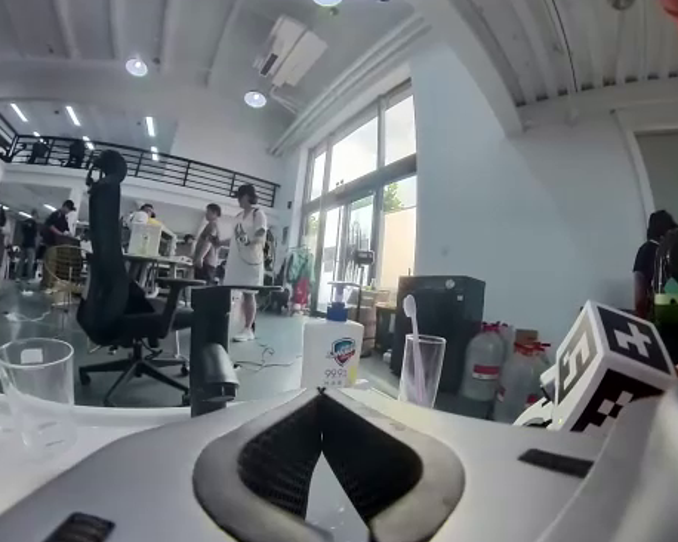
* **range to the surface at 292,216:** 580.2 centimetres
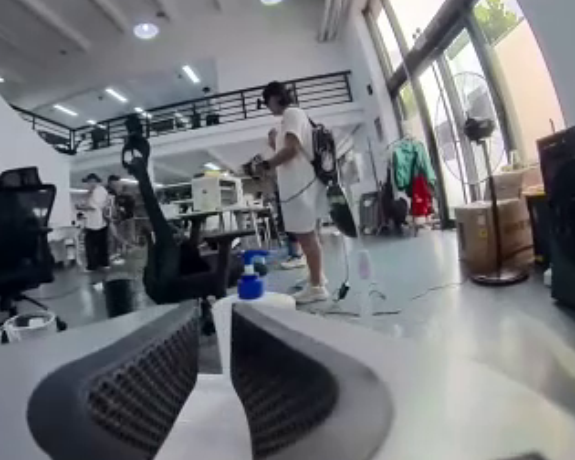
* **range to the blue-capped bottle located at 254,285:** 32.5 centimetres
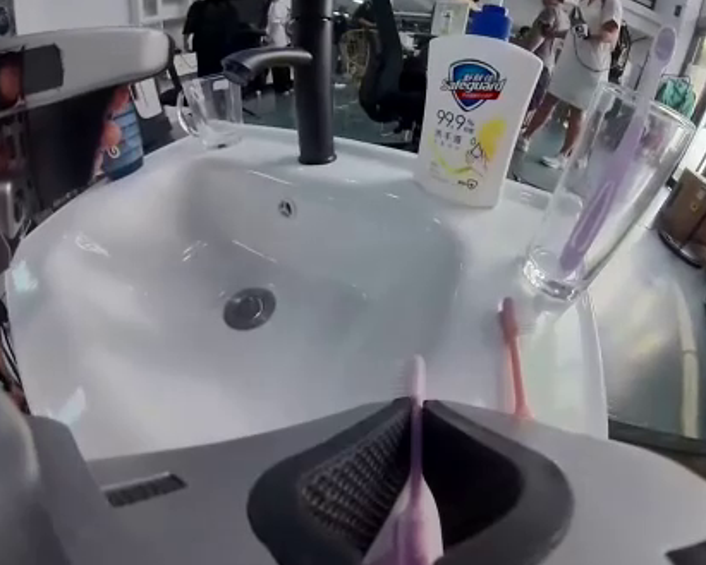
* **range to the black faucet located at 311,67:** 22.1 centimetres
